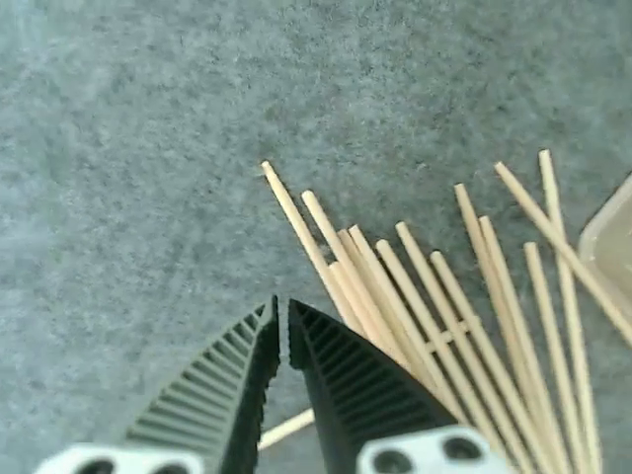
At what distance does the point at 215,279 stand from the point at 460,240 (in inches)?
4.77

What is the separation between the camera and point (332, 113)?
21.3cm

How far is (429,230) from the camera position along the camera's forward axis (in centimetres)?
22.0

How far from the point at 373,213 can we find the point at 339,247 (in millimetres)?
25

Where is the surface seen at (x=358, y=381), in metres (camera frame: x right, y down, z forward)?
(0.010, 0.031, 0.097)

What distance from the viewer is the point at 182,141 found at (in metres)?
0.205

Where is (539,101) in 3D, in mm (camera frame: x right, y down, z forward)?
(114, -69, 226)

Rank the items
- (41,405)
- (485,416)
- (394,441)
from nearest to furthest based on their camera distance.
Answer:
(394,441), (41,405), (485,416)

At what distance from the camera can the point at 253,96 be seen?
20.8cm

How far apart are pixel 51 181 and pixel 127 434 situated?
158mm

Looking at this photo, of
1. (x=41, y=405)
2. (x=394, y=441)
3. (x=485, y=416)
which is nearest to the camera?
(x=394, y=441)

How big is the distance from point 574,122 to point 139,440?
0.241 metres

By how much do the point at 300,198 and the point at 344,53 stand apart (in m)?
0.073

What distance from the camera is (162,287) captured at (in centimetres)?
20.6

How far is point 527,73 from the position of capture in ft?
0.738

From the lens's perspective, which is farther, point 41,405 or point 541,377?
point 541,377

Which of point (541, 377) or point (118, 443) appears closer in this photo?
point (118, 443)

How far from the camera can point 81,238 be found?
201 mm

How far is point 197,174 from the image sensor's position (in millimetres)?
206

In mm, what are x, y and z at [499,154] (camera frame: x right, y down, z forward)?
(93, -42, 224)

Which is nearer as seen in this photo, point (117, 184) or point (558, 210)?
point (117, 184)

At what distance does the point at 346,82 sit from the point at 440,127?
52 millimetres

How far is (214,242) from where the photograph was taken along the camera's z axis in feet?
0.681
